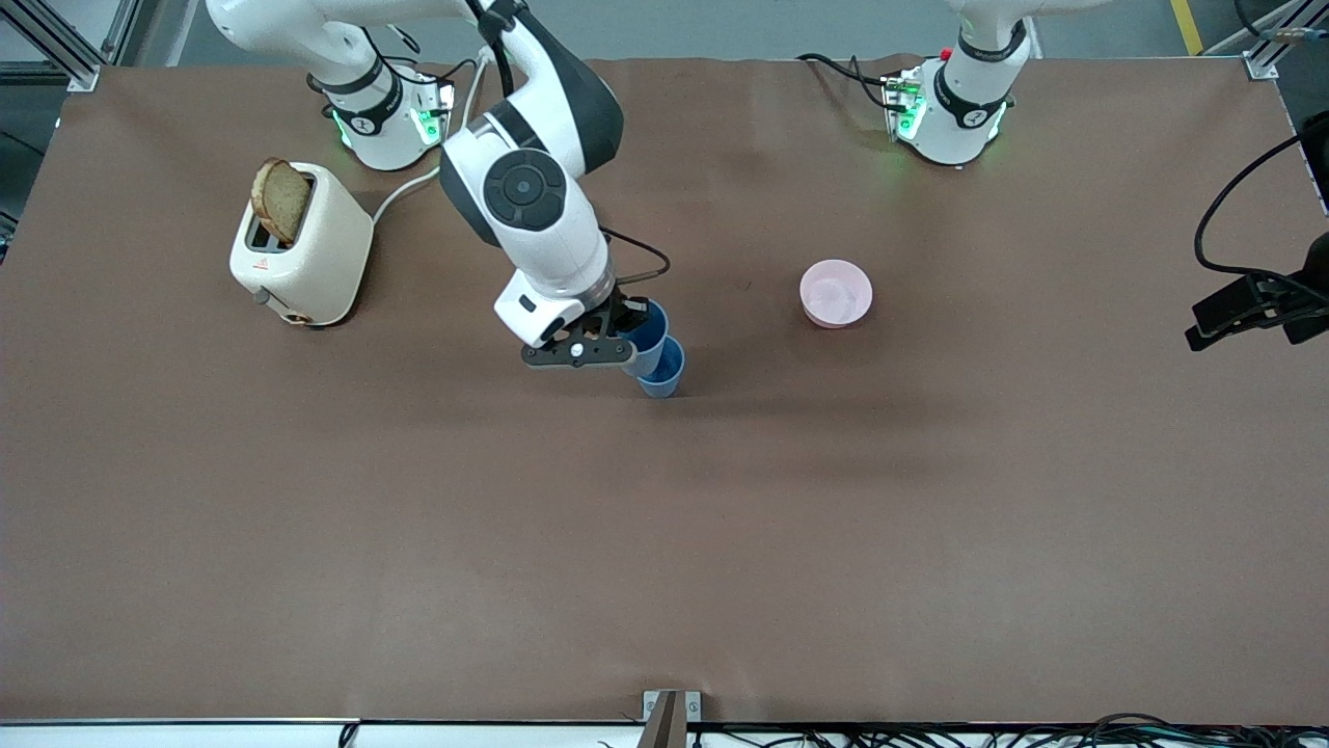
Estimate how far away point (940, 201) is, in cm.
125.5
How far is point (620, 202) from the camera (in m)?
1.255
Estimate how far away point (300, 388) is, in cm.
115.0
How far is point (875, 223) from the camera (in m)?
1.237
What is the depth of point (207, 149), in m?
1.329
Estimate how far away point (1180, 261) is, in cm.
120.9
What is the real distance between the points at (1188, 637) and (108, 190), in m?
1.964
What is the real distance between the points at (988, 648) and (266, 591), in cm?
107.0
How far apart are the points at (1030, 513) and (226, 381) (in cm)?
132.2
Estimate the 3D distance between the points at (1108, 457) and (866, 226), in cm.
54.3
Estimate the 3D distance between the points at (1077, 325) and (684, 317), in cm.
66.6
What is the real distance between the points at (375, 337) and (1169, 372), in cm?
133.5
